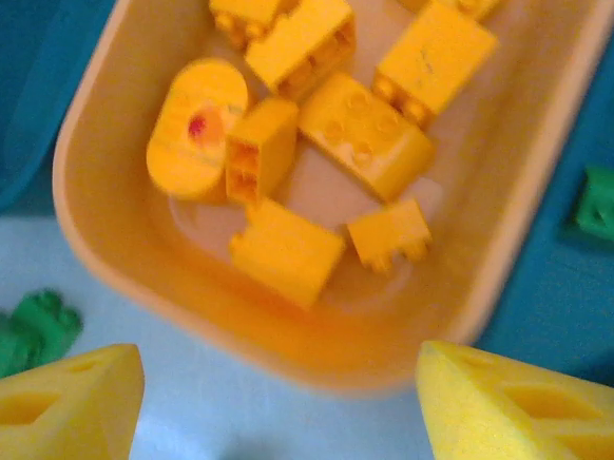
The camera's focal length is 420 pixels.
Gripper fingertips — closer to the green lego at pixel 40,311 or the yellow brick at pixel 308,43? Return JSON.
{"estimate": "yellow brick"}
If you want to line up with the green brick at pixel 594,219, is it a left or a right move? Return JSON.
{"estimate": "right"}
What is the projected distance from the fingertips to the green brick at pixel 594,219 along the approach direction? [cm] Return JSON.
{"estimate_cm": 6.5}
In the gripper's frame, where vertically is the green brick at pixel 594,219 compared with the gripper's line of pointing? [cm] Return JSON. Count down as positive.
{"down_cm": -0.3}
